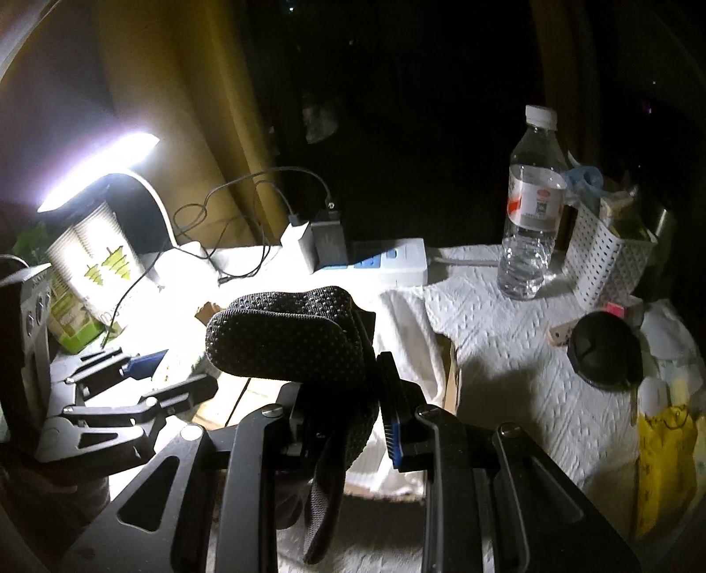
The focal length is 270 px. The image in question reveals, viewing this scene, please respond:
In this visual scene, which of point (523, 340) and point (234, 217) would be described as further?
point (234, 217)

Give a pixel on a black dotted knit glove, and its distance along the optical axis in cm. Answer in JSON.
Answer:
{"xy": [287, 333], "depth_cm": 8.1}

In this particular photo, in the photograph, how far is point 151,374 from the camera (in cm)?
15.9

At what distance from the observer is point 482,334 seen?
270 millimetres

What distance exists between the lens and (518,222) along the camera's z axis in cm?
23.3

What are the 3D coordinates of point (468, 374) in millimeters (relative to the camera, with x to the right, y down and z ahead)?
(118, 86, 241)

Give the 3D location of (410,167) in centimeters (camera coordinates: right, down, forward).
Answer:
(11.5, -23.0, 47.1)

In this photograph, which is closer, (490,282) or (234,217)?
(490,282)

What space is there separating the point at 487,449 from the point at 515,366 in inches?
8.47

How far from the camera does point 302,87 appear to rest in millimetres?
395

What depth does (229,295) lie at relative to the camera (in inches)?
15.28

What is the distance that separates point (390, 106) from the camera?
0.41 metres

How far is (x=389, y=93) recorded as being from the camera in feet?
1.28

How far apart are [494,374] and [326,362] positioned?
0.722 feet

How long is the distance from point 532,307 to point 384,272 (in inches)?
7.70

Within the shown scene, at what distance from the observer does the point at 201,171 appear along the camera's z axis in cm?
43.7

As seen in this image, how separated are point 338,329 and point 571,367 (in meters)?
0.28

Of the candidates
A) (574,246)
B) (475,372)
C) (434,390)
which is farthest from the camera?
(574,246)
